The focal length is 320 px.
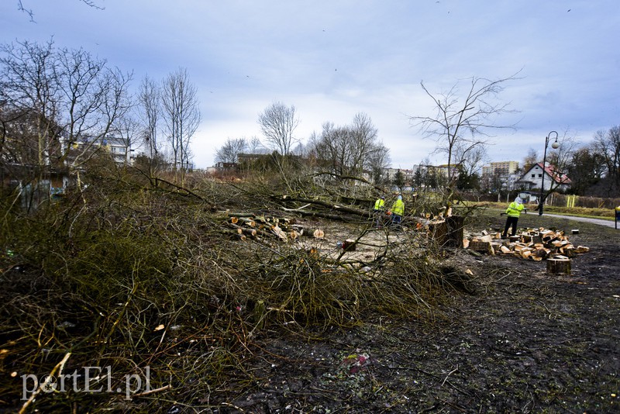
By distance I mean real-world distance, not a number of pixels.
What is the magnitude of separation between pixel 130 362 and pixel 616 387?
11.2 ft

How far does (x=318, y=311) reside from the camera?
3.53 metres

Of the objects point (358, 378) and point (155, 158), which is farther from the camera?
point (155, 158)

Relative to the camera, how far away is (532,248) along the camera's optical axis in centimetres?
690

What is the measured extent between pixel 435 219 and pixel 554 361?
6.60 metres

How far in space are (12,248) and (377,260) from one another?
3884 millimetres

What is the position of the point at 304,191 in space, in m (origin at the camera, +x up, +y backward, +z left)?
(0.62, -12.69, 0.20)

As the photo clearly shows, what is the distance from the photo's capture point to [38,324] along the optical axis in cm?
237

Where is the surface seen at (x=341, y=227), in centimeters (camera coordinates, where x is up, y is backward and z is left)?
(-64, -1016, -98)

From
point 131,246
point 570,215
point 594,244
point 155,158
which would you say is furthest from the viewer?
point 570,215

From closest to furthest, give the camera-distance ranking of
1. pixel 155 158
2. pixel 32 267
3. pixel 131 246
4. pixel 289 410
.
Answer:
1. pixel 289 410
2. pixel 32 267
3. pixel 131 246
4. pixel 155 158

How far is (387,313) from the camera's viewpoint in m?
3.62

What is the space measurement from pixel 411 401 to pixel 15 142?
20.6 feet

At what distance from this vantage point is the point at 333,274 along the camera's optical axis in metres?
3.80

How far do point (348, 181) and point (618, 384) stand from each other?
1200cm

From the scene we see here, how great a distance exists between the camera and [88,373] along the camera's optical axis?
2195 millimetres

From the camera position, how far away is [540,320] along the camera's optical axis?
3.40m

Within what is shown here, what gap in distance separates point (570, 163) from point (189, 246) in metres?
50.6

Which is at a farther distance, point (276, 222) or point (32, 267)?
point (276, 222)

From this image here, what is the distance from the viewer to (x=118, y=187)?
7148 mm

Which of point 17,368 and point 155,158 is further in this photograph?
point 155,158

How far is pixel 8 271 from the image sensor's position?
256 cm

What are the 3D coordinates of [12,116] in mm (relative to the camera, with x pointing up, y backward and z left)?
(1751, -6301, 5780)
